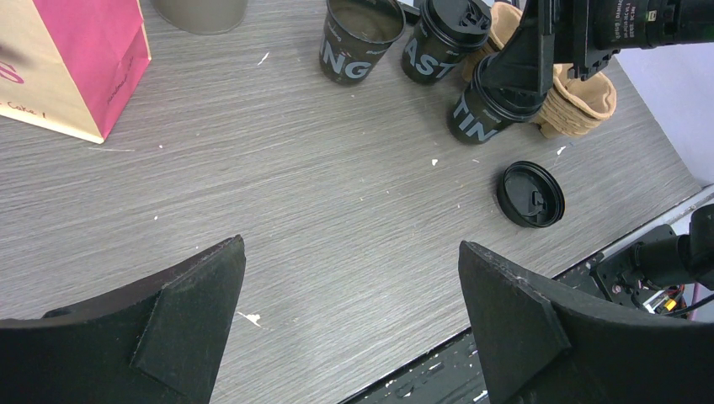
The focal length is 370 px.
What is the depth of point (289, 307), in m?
0.344
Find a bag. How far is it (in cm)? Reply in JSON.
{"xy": [75, 56], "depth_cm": 25.4}
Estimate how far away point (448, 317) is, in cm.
39.5
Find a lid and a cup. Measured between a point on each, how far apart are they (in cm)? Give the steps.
Lid: pixel (531, 199), depth: about 47.5 cm
Cup: pixel (450, 35), depth: about 40.7 cm
Offset in the image plane: about 22.2 cm
Depth offset = 47.5 - 40.7 = 6.8 cm
Total distance = sqrt(offset in the image plane^2 + depth offset^2) = sqrt(22.2^2 + 6.8^2) = 23.2 cm
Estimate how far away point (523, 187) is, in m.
0.479
